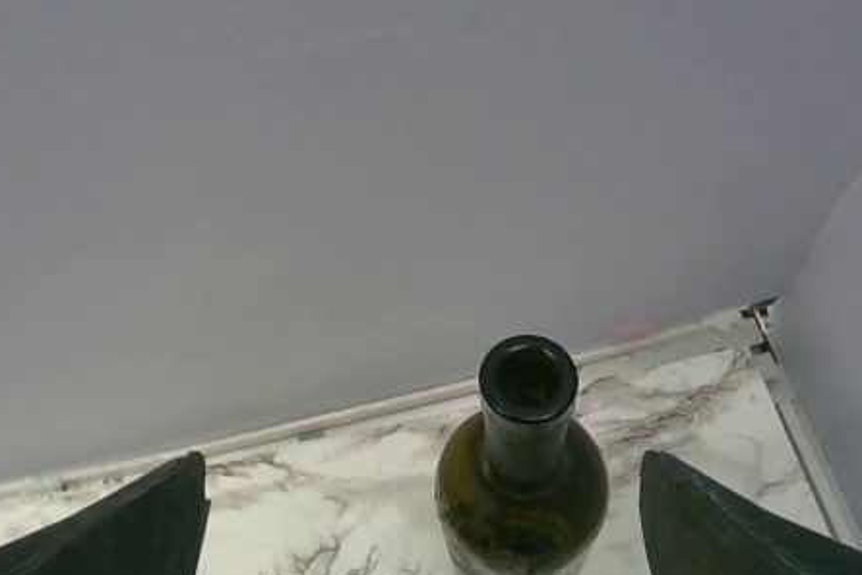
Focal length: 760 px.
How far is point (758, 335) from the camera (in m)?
0.567
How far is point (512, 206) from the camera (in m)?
0.398
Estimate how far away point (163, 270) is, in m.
0.378
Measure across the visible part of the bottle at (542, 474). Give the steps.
Real size ≈ 7.1 cm
Edges: (435, 506), (601, 457)
Size in pixels = √((601 − 435)² + (506 − 457)²) = 173 px
